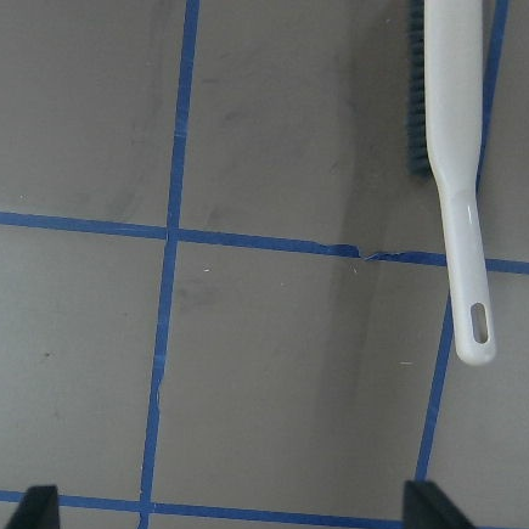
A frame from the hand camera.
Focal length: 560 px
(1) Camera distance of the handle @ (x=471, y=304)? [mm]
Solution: 386 millimetres.
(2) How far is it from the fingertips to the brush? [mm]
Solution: 365 millimetres.
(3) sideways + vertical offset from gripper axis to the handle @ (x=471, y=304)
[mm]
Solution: Right 183 millimetres / up 29 millimetres.
